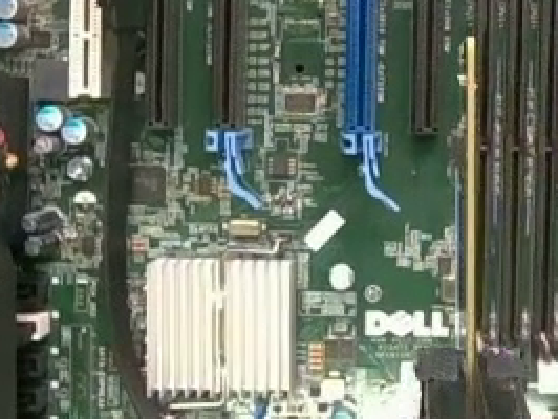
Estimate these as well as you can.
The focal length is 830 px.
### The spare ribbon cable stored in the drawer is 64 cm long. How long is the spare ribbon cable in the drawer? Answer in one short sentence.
The spare ribbon cable is 64 cm long.

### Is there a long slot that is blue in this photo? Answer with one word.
Yes

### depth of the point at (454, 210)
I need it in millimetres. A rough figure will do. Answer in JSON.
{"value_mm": 259}

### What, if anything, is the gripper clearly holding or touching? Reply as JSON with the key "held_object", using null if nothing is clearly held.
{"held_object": null}

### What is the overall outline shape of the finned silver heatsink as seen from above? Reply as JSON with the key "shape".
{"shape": "roughly square"}

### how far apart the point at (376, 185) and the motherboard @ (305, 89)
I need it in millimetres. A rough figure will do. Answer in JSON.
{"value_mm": 38}

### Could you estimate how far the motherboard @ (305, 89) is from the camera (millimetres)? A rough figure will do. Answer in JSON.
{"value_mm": 261}

